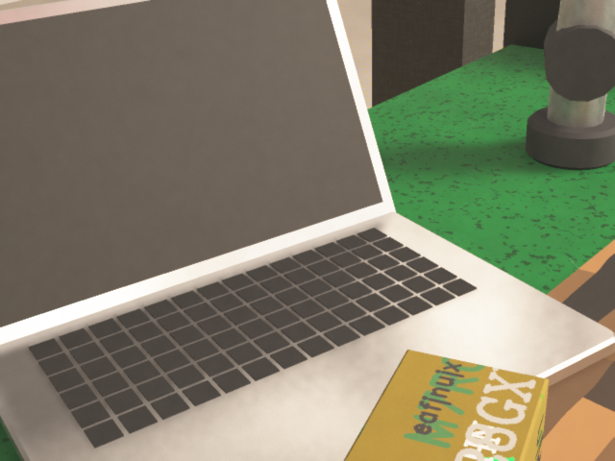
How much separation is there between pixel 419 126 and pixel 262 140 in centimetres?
29.9

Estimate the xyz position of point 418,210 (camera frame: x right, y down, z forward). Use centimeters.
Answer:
(9.1, -1.6, 70.5)

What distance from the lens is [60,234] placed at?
550 millimetres

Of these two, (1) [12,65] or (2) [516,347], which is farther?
(1) [12,65]

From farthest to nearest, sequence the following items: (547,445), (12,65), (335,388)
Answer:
1. (12,65)
2. (335,388)
3. (547,445)

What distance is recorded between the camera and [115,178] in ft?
1.871

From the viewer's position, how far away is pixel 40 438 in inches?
17.66

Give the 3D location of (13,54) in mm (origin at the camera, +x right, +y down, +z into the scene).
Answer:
(-185, -111, 545)

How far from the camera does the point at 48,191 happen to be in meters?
0.549

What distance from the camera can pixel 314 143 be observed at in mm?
644

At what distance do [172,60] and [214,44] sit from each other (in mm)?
35

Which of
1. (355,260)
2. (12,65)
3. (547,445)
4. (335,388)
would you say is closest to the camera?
(547,445)

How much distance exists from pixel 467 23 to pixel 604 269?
1.149m

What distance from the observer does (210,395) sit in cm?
47.4

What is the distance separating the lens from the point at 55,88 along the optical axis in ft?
1.823

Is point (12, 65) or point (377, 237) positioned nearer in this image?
point (12, 65)

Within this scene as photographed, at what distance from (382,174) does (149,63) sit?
0.654 ft

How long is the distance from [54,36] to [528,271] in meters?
0.359

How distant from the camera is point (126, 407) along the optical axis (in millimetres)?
467

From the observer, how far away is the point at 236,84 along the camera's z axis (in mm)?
617

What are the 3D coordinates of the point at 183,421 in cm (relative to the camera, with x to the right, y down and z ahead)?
(-6.6, 10.1, 45.7)

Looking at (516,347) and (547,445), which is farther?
(516,347)

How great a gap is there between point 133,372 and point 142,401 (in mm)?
28
